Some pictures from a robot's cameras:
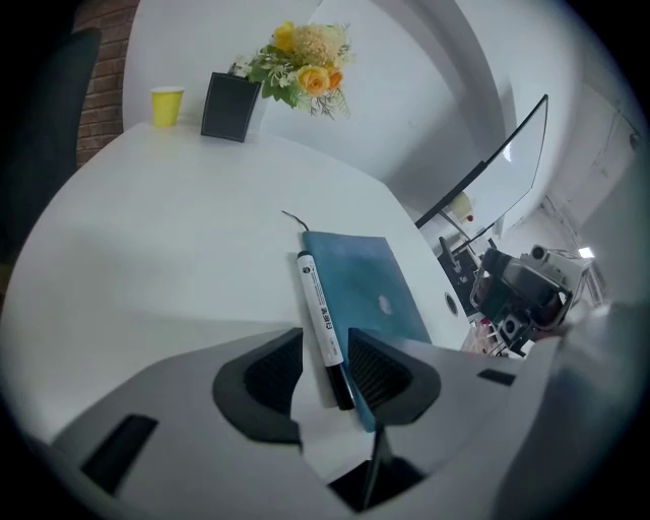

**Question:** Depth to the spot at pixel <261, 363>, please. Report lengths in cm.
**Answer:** Approx. 6.6 cm

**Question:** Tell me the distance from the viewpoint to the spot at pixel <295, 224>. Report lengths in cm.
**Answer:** Approx. 19.2 cm

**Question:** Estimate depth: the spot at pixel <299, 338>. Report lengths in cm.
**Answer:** Approx. 10.6 cm

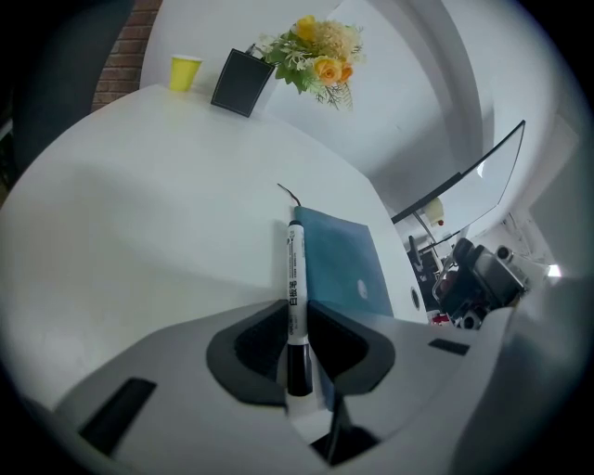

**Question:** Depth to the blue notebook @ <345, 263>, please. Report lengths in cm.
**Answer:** Approx. 16.2 cm

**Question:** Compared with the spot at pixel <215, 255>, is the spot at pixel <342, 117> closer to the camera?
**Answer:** No

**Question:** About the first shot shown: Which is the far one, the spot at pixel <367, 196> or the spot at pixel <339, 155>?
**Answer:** The spot at pixel <339, 155>

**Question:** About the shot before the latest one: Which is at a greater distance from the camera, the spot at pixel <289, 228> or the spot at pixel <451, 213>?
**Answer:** The spot at pixel <451, 213>

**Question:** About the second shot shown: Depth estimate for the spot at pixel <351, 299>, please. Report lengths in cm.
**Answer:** Approx. 14.0 cm

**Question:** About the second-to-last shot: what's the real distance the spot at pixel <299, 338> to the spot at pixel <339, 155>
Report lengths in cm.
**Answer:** Approx. 75.2 cm

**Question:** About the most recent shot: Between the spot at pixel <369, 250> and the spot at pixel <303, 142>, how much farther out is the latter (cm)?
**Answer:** Approx. 12.8 cm

